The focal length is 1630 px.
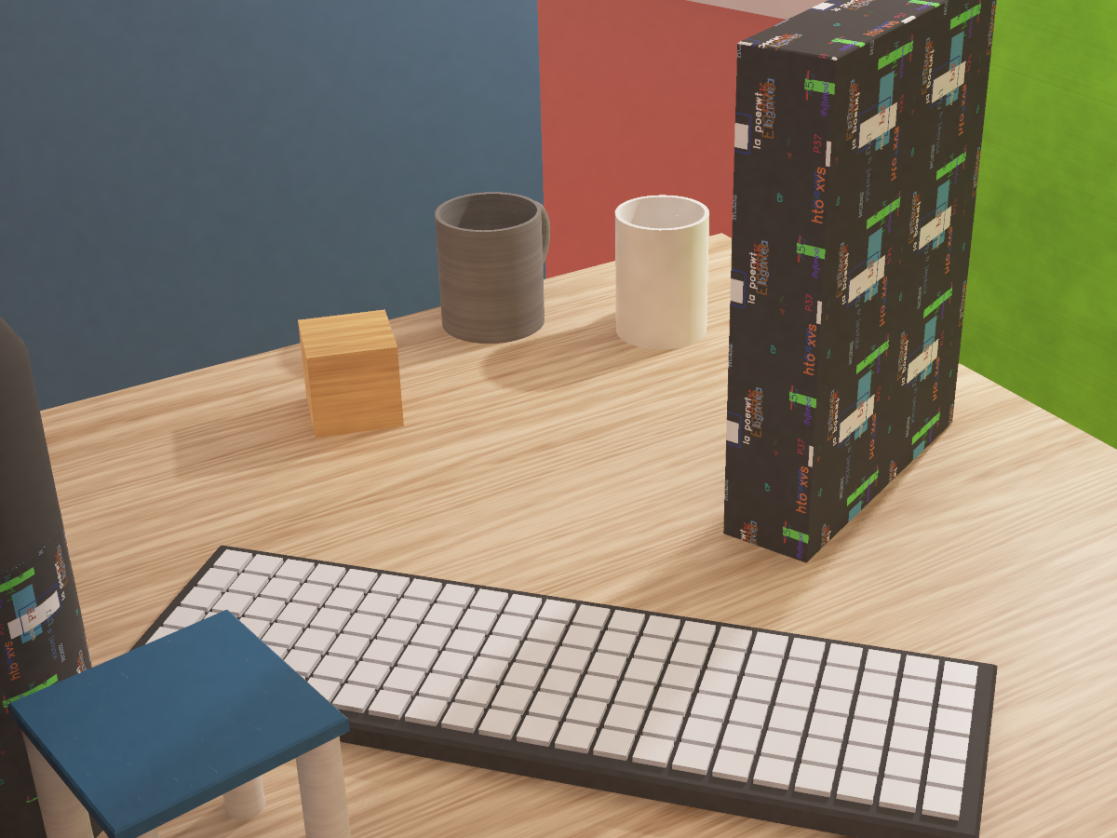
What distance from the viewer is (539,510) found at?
0.983 metres

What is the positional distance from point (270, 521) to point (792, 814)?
38.8 cm

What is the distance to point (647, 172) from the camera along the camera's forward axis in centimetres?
380.8

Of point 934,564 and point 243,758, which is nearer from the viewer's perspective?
point 243,758

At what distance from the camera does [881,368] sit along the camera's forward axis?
0.939 meters

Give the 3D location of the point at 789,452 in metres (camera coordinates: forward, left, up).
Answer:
(0.900, -0.128, -0.018)

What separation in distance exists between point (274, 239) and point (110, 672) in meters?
0.870

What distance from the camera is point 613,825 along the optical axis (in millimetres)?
745

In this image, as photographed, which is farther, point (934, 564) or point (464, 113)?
point (464, 113)

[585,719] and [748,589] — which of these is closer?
[585,719]

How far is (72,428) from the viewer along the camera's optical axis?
108.8 centimetres

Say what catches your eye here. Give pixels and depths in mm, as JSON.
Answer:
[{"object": "cube", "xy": [351, 373], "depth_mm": 1053}, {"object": "mug", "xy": [661, 271], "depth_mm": 1140}]

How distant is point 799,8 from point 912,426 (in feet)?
13.453

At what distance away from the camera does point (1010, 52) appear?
1395mm

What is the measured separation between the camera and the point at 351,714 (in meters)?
0.797

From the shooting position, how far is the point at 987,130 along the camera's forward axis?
1444 millimetres

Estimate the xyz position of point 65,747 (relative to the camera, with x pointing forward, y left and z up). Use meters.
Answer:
(0.644, 0.195, -0.130)

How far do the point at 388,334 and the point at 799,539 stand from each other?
1.023 feet
